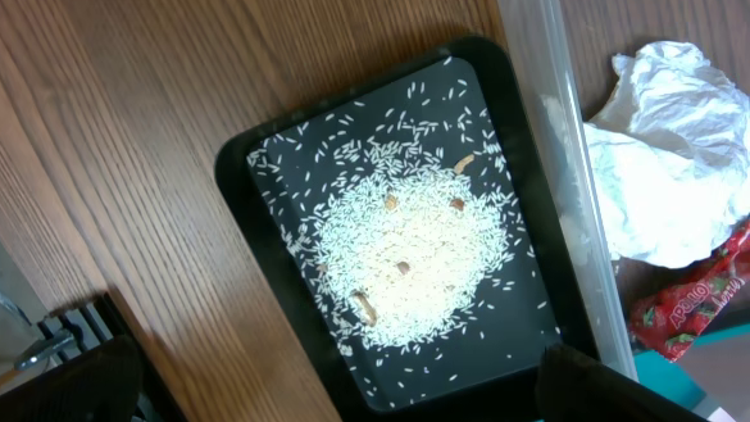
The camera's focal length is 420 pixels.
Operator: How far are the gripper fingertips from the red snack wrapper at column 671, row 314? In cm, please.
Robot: 29.1
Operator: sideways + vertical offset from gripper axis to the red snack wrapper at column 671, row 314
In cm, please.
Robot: right 22.2 / down 11.5
